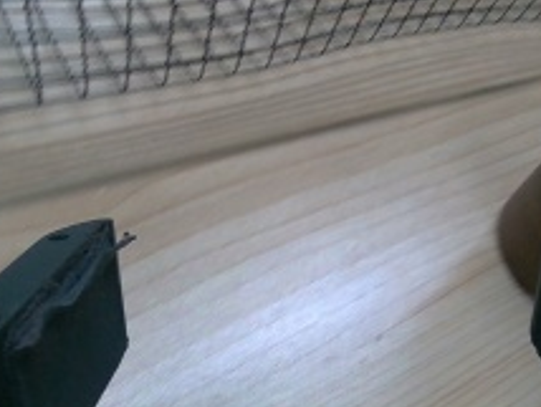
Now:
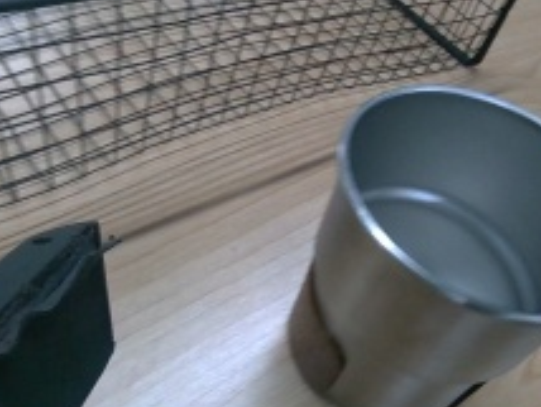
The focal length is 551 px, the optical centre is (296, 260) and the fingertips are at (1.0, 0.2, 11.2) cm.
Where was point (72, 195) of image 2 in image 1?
[275, 81]
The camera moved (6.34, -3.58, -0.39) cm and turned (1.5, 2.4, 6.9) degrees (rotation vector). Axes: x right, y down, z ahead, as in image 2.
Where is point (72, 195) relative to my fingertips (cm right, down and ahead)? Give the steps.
In image 1: (275, 81)
Lens distortion: small
With the camera's turn undone = (275, 81) rotated by (-1.5, -2.4, -6.9) degrees = (232, 101)
Disparity in x = 232 - 72 = 160 px
Pixels from centre = 232 - 296 = -64 px
Depth = (focal length × move right - pixels from centre × move ahead) / disparity = (551 × 6.34 - (-64) × (-0.39)) / 160 = (3493.34 - 24.96) / 160 = 3468.38 / 160 = 21.7 cm
Right of the camera = (x - centre x) × depth / focal length = (72 - 296) × 21.7 / 551 = -8.8 cm
Down from the camera = (y - centre y) × depth / focal length = (195 - 260) × 21.7 / 551 = -2.6 cm
Offset = (right, down, depth) - fingertips = (-8.8, -2.6, 21.7) - (1.0, 0.2, 11.2) = (-9.8, -2.8, 10.5) cm
Between the fingers? no
